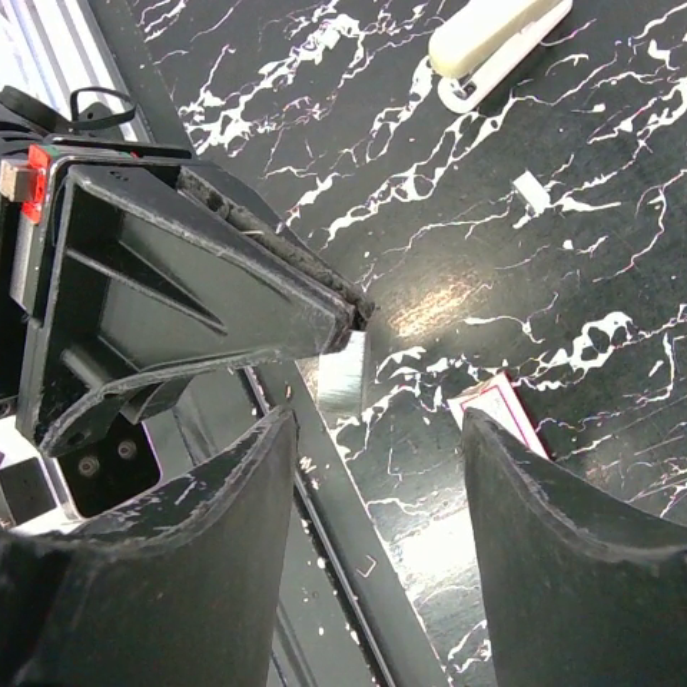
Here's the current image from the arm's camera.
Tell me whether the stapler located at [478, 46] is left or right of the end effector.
I'm going with right.
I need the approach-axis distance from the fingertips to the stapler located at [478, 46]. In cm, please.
The stapler located at [478, 46]: 26.8cm.
